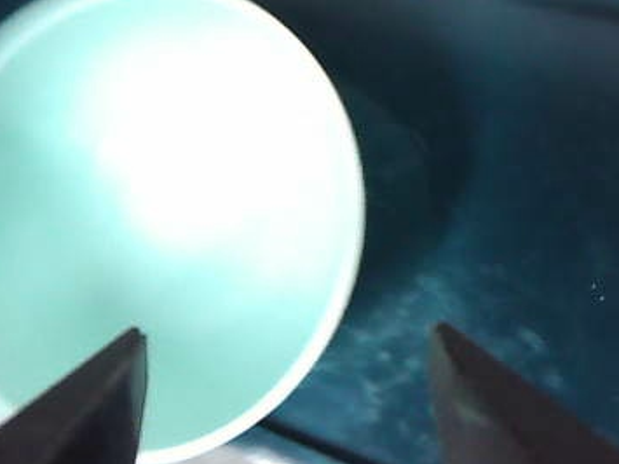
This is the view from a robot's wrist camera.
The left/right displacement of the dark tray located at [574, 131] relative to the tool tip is 3 in to the right.
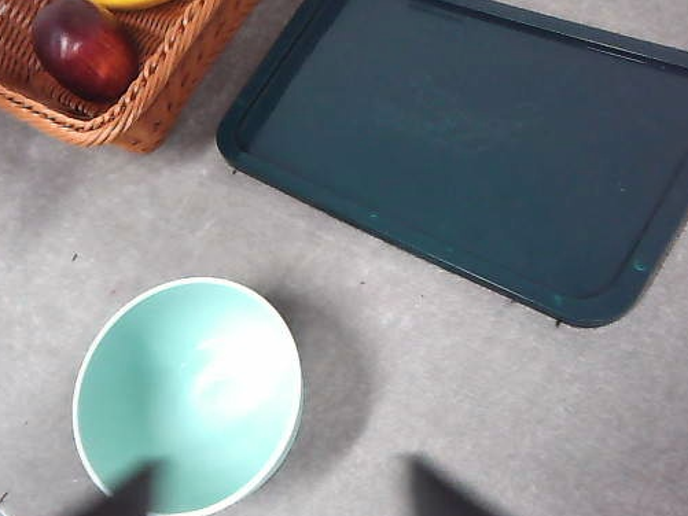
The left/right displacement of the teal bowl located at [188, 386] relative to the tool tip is 2 in to the left.
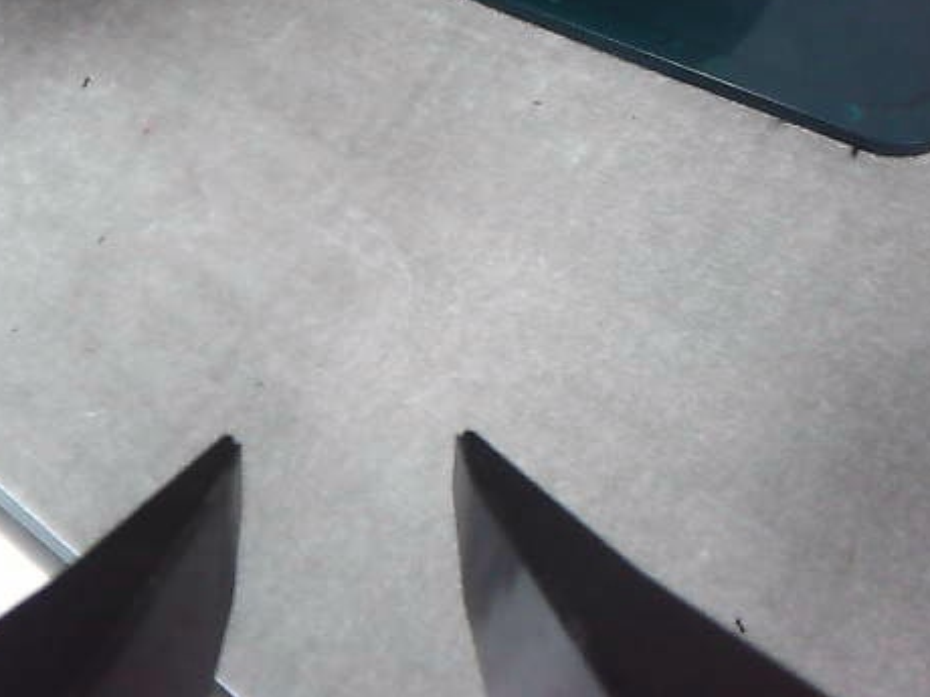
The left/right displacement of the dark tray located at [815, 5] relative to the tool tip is 6 in to the right.
